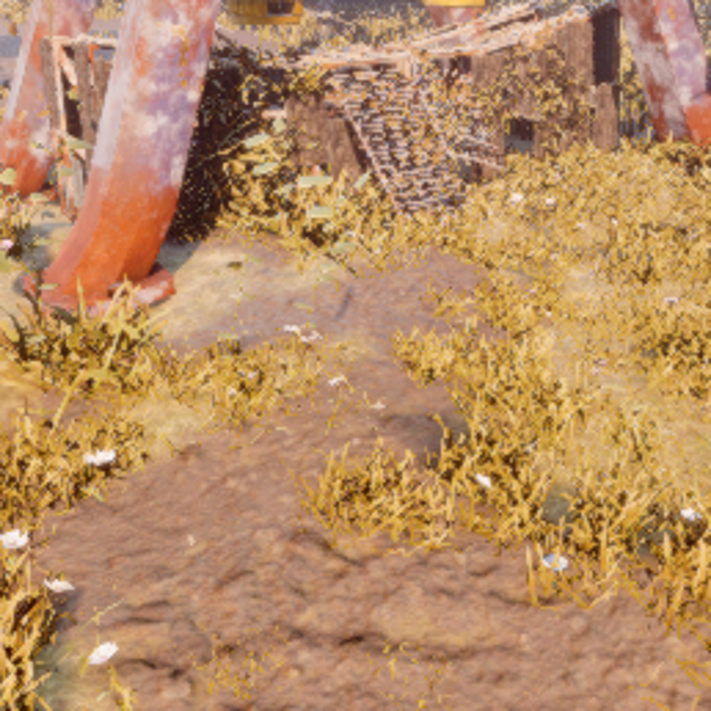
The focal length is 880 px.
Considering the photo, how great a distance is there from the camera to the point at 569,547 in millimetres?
7679

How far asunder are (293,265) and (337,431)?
6028 millimetres

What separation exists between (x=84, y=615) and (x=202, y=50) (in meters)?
9.84

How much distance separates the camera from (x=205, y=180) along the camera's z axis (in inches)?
694

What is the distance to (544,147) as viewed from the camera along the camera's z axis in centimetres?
2212

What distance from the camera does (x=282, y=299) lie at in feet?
46.9

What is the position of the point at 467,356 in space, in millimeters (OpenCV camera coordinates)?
(1404, -64, 11376)

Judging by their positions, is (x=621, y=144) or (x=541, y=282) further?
(x=621, y=144)

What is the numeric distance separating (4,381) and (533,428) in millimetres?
6279

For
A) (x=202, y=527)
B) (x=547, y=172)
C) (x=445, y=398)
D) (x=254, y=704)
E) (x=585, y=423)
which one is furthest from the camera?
(x=547, y=172)

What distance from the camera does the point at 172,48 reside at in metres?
13.7

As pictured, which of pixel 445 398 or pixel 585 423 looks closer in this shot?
pixel 585 423

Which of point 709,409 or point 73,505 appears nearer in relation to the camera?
point 73,505

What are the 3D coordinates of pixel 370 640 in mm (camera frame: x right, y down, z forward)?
(105, 2059, 7136)

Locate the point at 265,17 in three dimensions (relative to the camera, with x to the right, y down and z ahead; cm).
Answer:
(-199, -747, 1841)

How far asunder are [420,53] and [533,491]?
1384 centimetres

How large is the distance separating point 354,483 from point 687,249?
31.5ft

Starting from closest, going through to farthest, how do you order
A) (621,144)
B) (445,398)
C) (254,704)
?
1. (254,704)
2. (445,398)
3. (621,144)

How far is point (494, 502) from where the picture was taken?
8.54 metres

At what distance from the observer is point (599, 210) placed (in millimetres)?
17705

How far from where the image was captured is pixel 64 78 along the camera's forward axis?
1928 centimetres

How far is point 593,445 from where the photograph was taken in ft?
28.9

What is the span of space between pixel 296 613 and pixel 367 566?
0.78m
